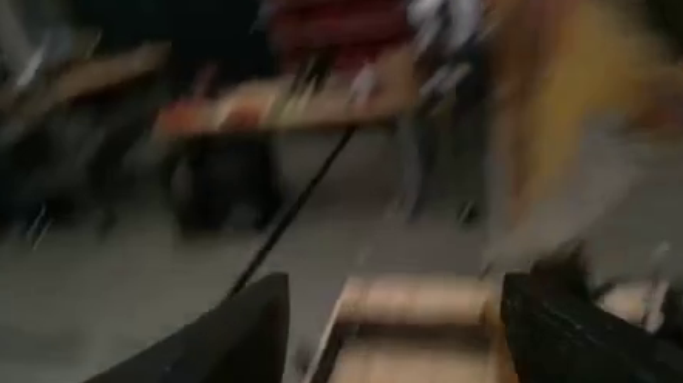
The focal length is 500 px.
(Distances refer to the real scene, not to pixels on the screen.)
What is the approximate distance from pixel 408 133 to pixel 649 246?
4.522 ft

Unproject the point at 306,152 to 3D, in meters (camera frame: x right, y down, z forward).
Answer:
(-0.289, -0.330, 4.282)

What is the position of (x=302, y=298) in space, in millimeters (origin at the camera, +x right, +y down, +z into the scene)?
(-189, 525, 2430)

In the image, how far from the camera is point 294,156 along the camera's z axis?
421.4 centimetres

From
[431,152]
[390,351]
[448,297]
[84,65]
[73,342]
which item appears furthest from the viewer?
[84,65]

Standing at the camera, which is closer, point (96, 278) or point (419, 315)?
point (419, 315)

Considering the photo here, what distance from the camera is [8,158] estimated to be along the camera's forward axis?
3459mm

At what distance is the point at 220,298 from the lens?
2.546 meters

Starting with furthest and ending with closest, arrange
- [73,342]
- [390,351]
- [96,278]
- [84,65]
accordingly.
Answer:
[84,65], [96,278], [73,342], [390,351]

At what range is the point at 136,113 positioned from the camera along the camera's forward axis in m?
3.673

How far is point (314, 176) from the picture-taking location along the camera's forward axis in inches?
150.47

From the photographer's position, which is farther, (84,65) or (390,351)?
(84,65)

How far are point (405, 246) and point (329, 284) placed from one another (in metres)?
0.491

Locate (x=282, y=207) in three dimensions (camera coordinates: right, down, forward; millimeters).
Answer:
(-397, 112, 3396)

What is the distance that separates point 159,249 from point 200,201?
38.9cm

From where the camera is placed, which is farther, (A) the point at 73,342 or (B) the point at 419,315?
(A) the point at 73,342

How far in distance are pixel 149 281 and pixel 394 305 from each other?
2210 mm

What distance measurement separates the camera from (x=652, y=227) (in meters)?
2.379

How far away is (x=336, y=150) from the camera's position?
14.094ft

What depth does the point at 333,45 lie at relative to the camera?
3672 mm

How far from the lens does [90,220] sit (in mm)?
3655

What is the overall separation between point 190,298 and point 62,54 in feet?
7.359

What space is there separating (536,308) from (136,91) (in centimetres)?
402.5
